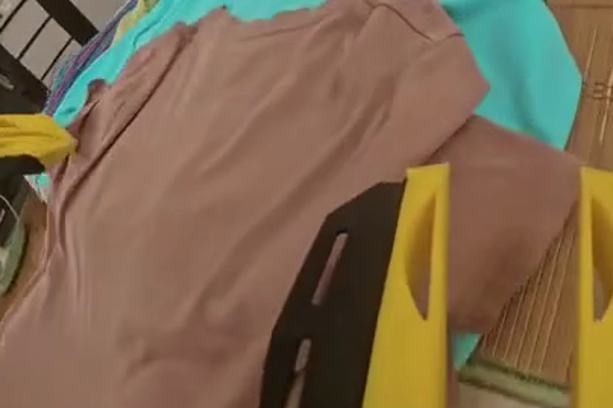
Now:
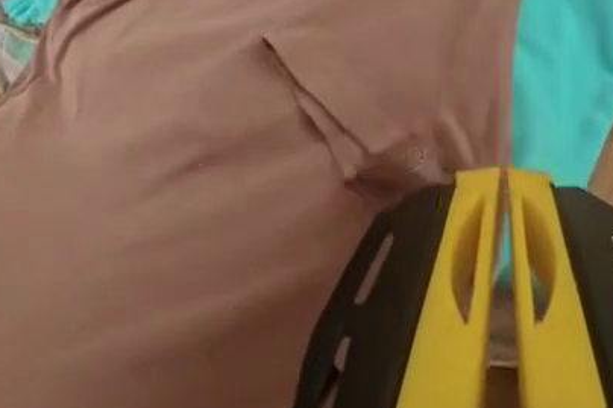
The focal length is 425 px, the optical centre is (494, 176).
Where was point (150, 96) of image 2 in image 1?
[113, 276]
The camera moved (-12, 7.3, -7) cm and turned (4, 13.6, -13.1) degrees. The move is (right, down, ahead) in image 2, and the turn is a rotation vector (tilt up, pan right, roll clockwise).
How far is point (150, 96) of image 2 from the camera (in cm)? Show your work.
Match in image 1: (113, 276)
Lens distortion: too large to triangulate
Depth by eye: about 23.7 cm
